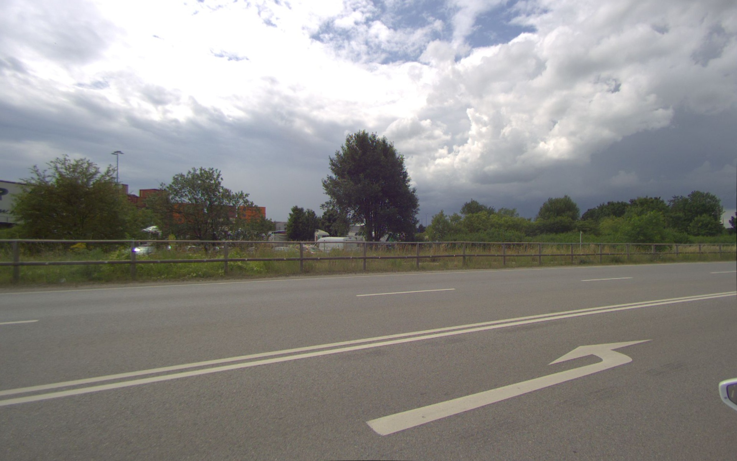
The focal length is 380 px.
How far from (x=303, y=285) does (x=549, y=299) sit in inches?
239

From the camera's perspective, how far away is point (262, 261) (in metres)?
14.2

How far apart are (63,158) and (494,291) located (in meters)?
18.2

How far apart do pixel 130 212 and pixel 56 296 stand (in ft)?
43.5

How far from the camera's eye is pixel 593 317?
6806 millimetres

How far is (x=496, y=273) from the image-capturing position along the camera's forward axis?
550 inches

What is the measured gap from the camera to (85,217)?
58.0 ft

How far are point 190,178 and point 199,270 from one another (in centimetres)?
1000

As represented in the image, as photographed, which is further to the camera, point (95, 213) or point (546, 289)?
point (95, 213)

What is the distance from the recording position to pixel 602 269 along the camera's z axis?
16.5 metres

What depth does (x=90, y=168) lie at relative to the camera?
17.5 metres

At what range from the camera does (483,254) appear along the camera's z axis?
20.3 metres

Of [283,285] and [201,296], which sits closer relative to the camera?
[201,296]

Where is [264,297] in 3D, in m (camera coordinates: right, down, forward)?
(-2.33, 1.35, 8.25)

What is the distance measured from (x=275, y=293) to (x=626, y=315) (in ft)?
24.1

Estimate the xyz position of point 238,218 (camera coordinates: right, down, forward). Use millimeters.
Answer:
(-7627, -824, 21767)

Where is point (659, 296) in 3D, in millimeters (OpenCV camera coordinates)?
(7137, 1506, 9353)

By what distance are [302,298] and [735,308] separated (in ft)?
29.6

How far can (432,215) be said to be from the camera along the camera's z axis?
158 ft

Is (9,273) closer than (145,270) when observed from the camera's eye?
Yes

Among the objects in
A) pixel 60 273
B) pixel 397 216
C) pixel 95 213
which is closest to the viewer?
pixel 60 273

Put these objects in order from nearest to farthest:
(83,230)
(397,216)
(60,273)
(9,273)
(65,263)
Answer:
(9,273), (60,273), (65,263), (83,230), (397,216)

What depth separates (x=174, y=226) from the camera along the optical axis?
21.1 metres
